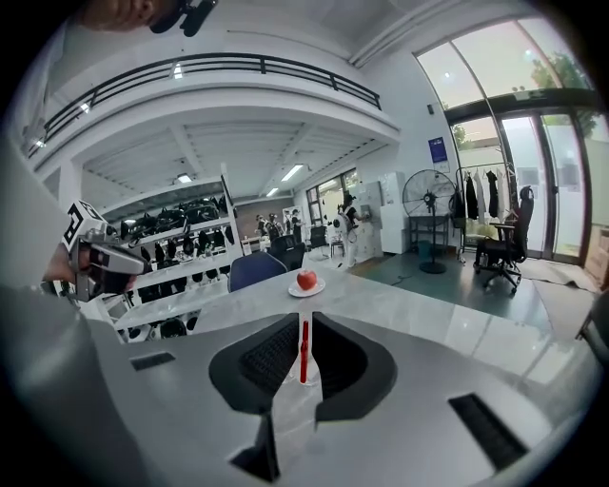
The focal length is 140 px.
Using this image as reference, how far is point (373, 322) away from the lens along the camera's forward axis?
0.33m

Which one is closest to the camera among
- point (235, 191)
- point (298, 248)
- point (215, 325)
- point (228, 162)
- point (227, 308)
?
point (215, 325)

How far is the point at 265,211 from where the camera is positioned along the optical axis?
4.74 meters

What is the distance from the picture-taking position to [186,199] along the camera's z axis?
1.42 metres

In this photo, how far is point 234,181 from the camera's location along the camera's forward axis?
12.798 feet

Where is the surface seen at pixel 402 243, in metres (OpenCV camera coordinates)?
(1.833, 0.007, 2.473)

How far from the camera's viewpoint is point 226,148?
217.1 cm

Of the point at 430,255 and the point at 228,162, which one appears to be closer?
the point at 430,255

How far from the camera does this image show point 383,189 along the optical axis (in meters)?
2.71

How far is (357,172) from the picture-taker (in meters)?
3.46

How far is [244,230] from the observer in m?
4.63

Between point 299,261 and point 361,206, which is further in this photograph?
point 361,206

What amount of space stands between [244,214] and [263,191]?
0.99 meters

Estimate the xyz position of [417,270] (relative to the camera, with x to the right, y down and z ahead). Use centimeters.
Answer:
(162.7, 39.7, 179.8)

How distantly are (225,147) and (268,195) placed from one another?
2525 mm

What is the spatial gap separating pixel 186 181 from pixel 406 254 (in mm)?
4365

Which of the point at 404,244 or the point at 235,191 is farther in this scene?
the point at 235,191

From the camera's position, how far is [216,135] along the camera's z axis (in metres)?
1.71

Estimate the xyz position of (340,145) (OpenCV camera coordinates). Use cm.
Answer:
(77.6, -226.1, 289.0)

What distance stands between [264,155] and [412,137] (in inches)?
121.26

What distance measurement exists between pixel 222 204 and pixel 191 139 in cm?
124.9

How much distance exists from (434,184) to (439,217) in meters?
0.74

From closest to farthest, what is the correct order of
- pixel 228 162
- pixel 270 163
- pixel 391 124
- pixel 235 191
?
pixel 391 124 → pixel 228 162 → pixel 270 163 → pixel 235 191
